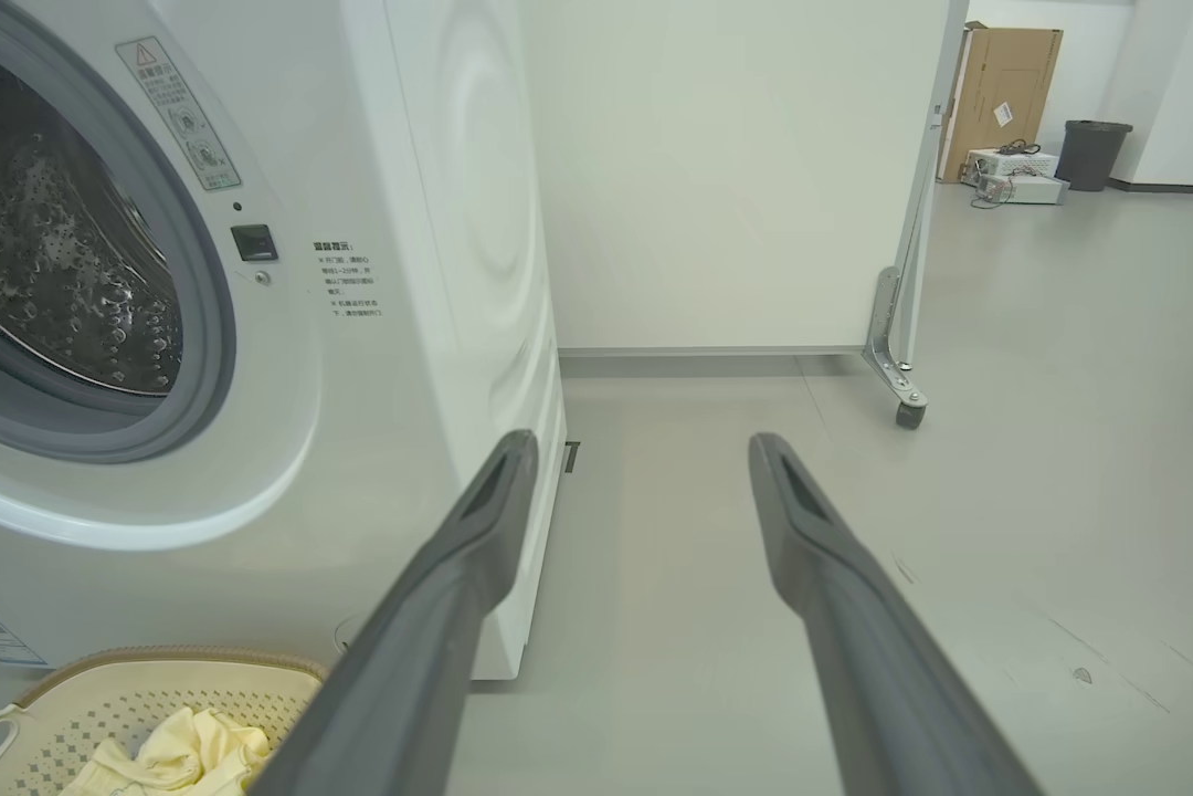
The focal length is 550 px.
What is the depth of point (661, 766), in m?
0.48
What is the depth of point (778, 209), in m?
0.89
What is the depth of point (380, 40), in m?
0.26
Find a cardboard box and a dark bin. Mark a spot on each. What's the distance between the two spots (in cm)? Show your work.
Cardboard box: at (1003, 101), depth: about 252.7 cm
Dark bin: at (1091, 149), depth: about 243.6 cm
Difference across the image: about 44.5 cm
Depth difference = 252.7 - 243.6 = 9.1 cm
Straight-line distance = sqrt(difference across the image^2 + depth difference^2) = sqrt(44.5^2 + 9.1^2) = 45.4 cm
